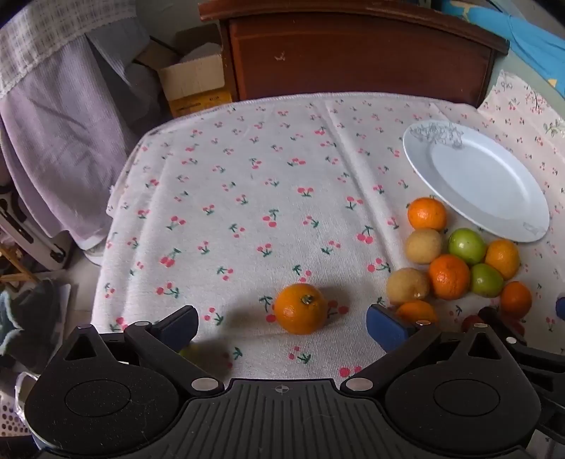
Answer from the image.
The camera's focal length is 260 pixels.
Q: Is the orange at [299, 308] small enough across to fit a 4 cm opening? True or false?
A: true
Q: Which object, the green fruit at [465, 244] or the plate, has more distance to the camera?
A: the plate
